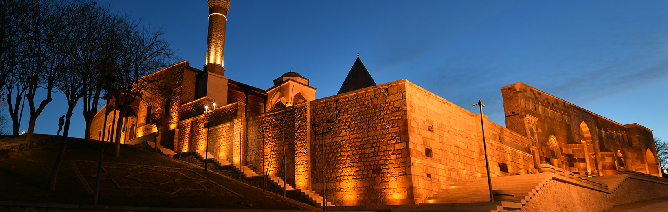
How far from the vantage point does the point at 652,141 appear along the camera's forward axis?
35000 mm

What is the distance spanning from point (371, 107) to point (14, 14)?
1240 cm

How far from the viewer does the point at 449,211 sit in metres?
12.5

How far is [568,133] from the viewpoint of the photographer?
27.4 meters

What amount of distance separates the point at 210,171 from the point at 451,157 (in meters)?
10.6

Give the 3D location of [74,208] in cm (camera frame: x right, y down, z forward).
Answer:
(-533, 211, 869)

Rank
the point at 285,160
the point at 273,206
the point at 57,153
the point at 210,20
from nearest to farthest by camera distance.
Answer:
1. the point at 273,206
2. the point at 57,153
3. the point at 285,160
4. the point at 210,20

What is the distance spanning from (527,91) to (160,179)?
2089 cm

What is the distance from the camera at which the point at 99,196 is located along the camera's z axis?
36.1ft

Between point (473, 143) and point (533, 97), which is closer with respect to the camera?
point (473, 143)

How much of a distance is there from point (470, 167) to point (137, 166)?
13886 millimetres

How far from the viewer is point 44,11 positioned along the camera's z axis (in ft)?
45.6

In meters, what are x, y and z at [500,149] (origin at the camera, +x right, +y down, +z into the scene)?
(8.39, 2.17, 21.30)

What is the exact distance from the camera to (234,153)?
22.0m

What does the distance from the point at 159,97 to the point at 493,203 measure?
2508 cm

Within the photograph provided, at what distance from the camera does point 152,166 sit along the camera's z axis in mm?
16234

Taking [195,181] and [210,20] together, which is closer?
[195,181]

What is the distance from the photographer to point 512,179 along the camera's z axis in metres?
16.0

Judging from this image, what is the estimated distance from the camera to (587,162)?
26.7 meters

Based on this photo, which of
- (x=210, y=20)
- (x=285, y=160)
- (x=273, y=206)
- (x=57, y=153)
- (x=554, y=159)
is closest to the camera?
(x=273, y=206)

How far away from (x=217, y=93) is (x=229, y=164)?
9399mm

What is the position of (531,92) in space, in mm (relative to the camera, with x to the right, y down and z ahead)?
(12029, -805, 25703)

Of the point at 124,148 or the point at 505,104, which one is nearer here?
the point at 124,148
